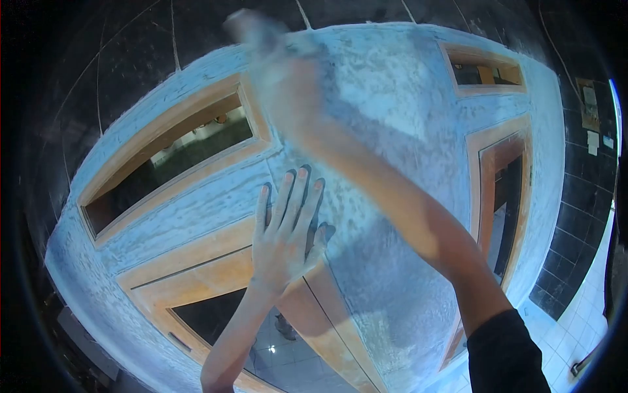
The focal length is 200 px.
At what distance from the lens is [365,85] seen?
0.25m

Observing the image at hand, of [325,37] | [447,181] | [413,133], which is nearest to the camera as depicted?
[325,37]

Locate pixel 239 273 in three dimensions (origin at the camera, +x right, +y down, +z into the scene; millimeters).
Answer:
(-141, 120, 295)

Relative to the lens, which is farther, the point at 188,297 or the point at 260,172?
the point at 188,297

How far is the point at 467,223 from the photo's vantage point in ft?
1.25

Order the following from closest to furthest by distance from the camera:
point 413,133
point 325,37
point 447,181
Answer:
1. point 325,37
2. point 413,133
3. point 447,181

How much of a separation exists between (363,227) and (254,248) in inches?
6.67

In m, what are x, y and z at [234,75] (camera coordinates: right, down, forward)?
(-0.121, -0.167, 0.211)

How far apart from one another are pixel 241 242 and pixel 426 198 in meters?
0.26

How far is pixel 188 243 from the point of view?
261 millimetres

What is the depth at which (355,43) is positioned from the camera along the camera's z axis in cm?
22.9

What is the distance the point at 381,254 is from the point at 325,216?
0.13 meters

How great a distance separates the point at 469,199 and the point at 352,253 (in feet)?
0.94

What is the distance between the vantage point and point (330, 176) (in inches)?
10.96

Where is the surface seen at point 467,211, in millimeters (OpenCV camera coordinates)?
(321, 24, 369)

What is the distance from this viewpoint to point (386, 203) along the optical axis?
0.21m

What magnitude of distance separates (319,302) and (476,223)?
1.342 feet

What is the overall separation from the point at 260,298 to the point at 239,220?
120 mm

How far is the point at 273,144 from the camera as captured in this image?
25.2cm

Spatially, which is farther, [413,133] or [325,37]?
[413,133]

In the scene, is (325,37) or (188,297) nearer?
(325,37)

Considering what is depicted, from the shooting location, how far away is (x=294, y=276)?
27.5cm

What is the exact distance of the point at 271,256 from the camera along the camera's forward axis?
0.26 metres
